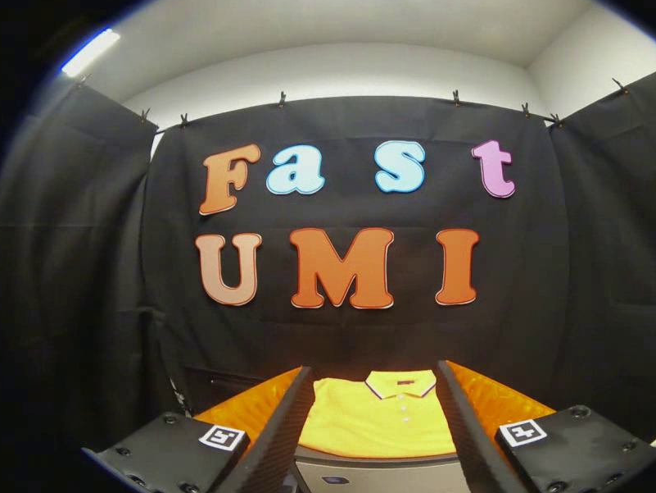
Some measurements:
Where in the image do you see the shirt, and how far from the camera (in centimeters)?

377,419, 41 cm

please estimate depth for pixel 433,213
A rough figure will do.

98 cm.

